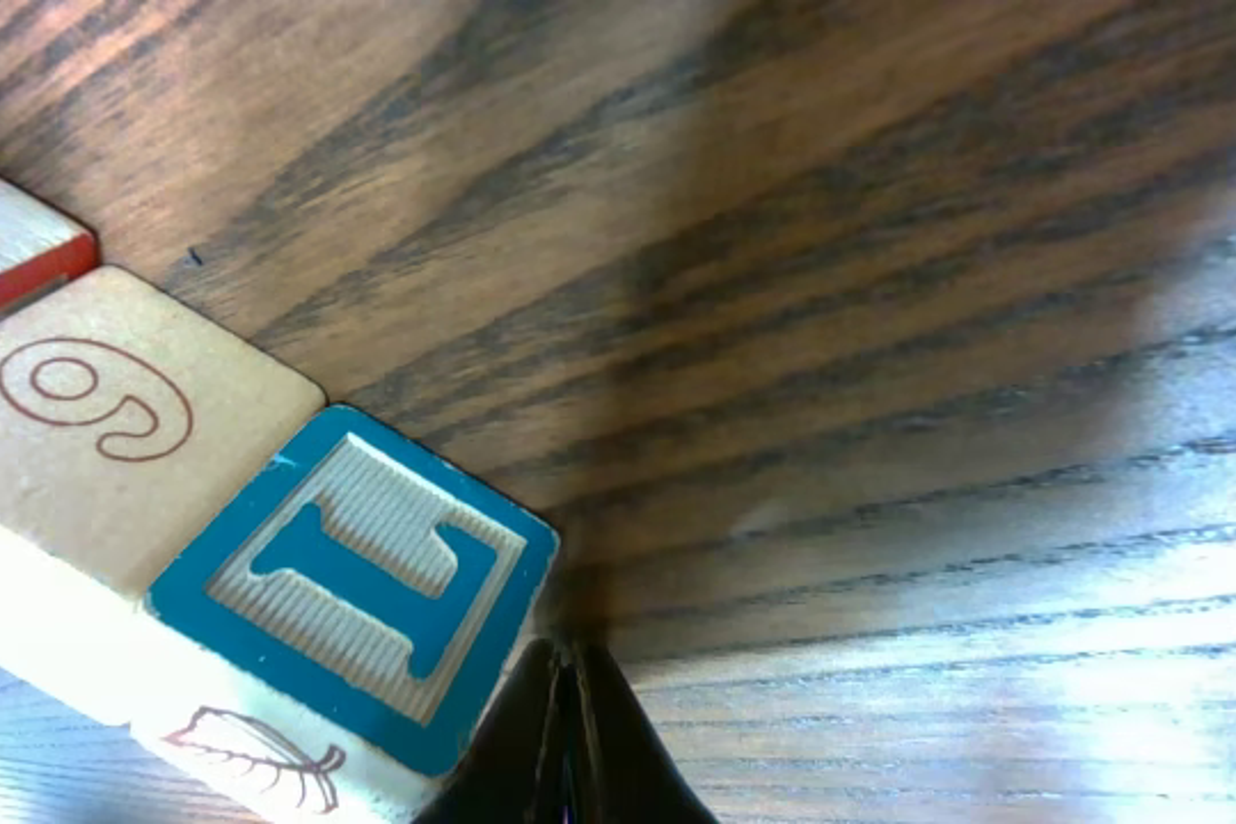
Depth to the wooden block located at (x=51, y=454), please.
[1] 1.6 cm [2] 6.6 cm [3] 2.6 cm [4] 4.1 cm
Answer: 2
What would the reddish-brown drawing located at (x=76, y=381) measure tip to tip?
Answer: 1.9 cm
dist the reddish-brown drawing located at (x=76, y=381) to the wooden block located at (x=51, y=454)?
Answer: 0.9 cm
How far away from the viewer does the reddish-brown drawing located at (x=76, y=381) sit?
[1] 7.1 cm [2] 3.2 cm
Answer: 1
